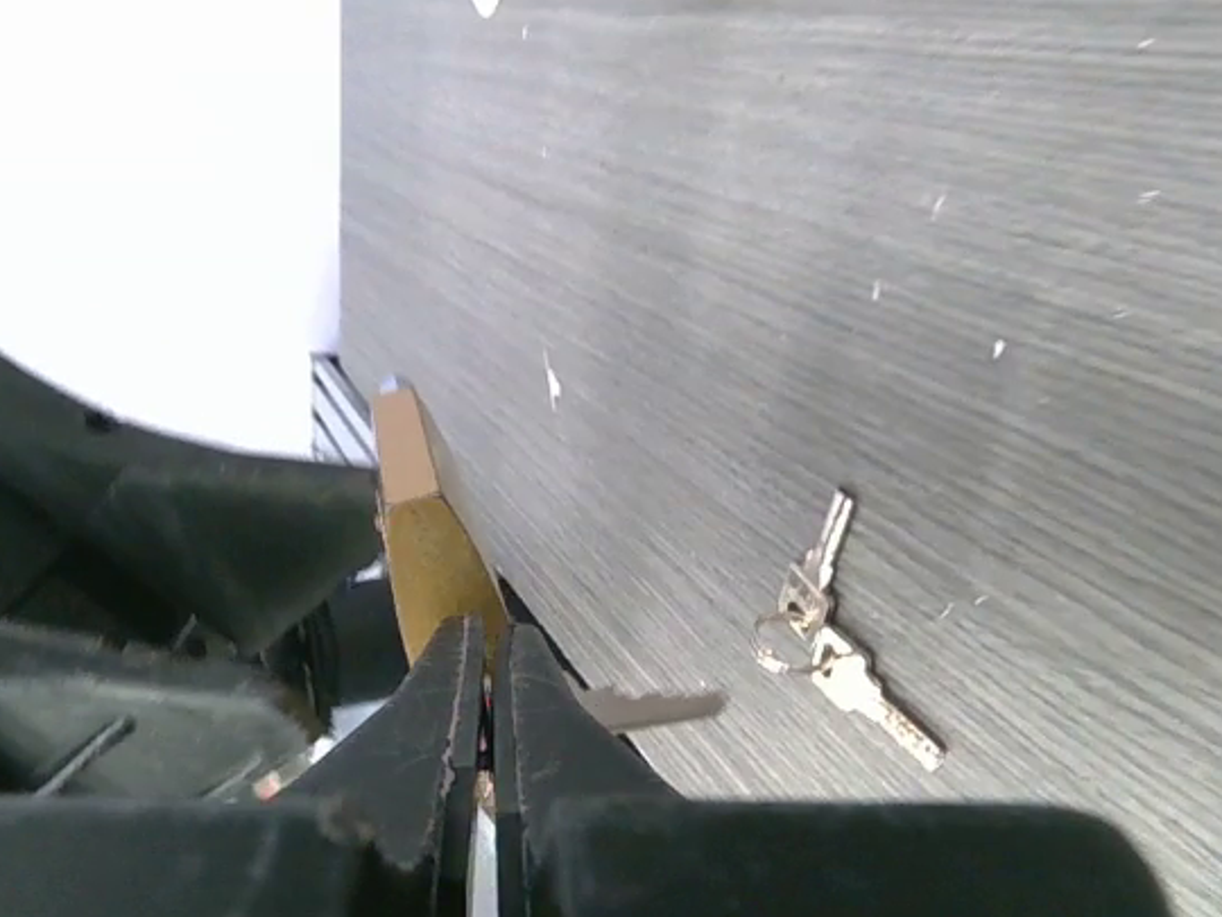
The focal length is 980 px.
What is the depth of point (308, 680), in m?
0.470
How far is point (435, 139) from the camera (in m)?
0.447
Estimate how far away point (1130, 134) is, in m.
0.157
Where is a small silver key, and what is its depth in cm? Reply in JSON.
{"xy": [847, 682], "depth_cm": 23.2}
